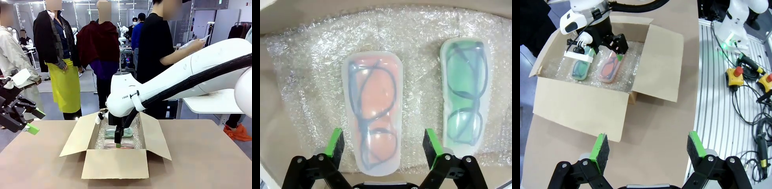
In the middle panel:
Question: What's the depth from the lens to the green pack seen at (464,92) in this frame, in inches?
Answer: 5.8 in

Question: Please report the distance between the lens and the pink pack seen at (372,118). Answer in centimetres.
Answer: 17.8 cm

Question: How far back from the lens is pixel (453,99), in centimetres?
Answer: 15.5 cm

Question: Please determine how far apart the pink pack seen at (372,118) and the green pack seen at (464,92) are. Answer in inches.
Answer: 4.6 in

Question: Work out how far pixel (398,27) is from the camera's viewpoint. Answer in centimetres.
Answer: 14.6 cm

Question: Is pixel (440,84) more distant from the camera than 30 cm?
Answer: No

